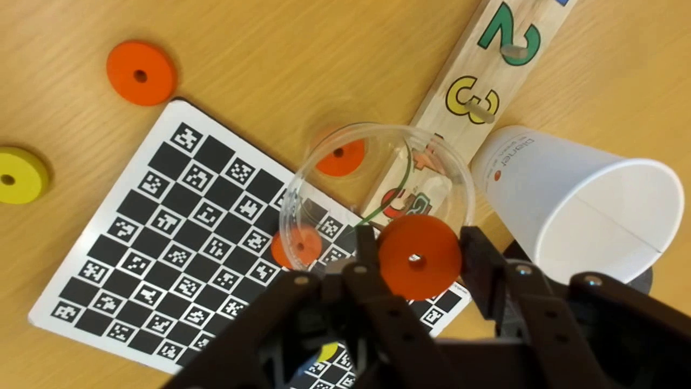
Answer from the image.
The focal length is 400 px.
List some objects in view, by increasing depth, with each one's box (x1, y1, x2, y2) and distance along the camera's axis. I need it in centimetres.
1. yellow wooden disc: [0, 147, 49, 204], 24.6 cm
2. wooden number board: [362, 0, 577, 225], 25.6 cm
3. white paper cup: [471, 126, 684, 284], 28.1 cm
4. black and white checkerboard: [29, 100, 470, 389], 28.2 cm

